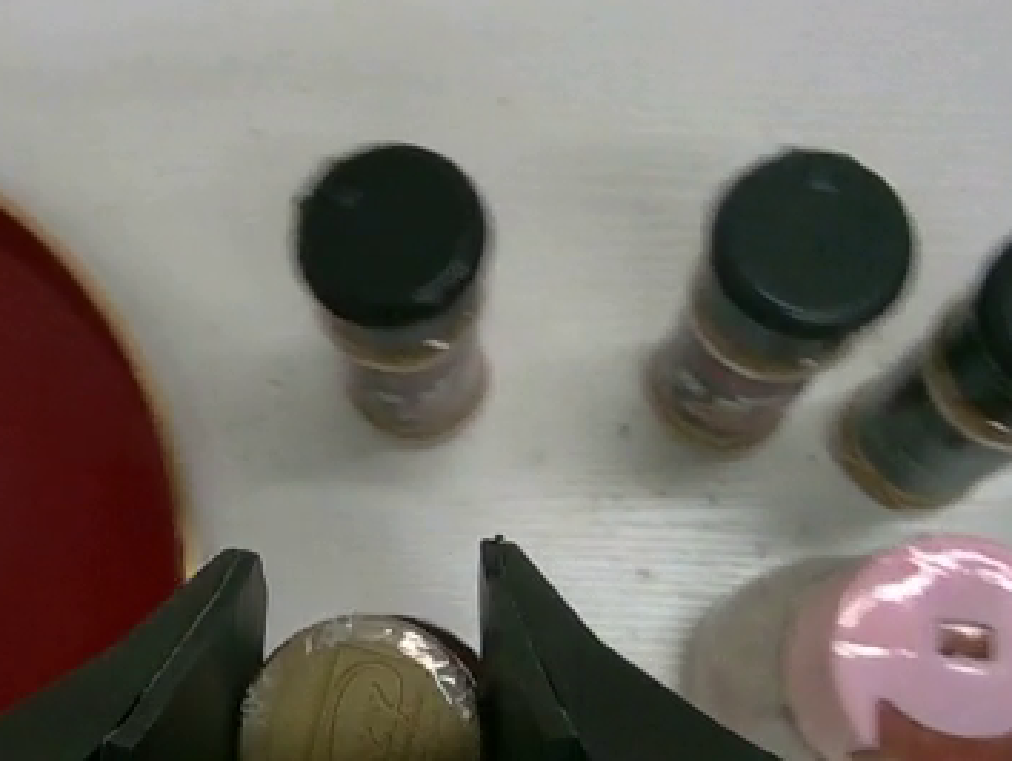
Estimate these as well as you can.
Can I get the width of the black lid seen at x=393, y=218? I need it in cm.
around 3.8 cm

